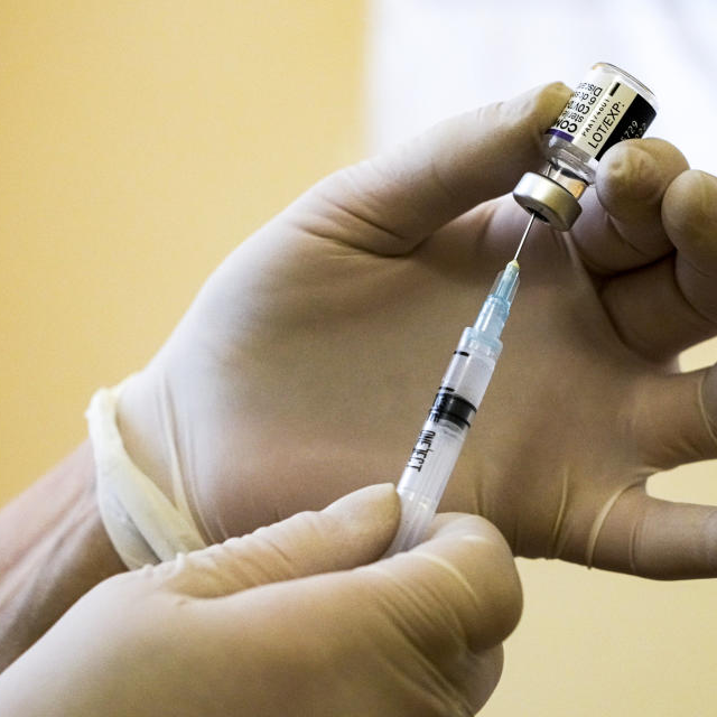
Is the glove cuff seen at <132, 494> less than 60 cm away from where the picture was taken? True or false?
True.
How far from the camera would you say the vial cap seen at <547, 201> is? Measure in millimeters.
Its depth is about 264 mm.
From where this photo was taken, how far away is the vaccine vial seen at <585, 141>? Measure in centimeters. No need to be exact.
Looks like 27 cm.
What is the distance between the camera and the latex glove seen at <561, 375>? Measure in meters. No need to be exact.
Around 0.30 m.
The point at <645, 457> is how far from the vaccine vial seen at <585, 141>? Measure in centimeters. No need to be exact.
Roughly 7 cm in a straight line.
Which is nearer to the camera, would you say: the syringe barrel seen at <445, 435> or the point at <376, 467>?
The syringe barrel seen at <445, 435> is nearer.
